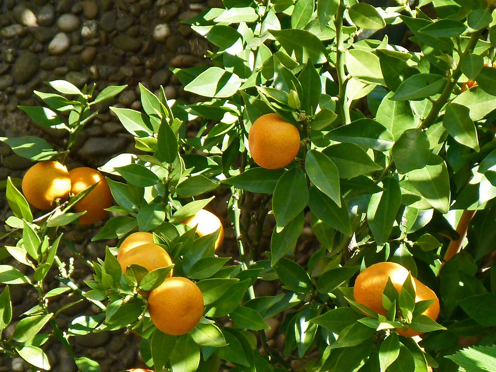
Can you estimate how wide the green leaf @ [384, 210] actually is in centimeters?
2.8
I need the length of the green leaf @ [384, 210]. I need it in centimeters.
6.3
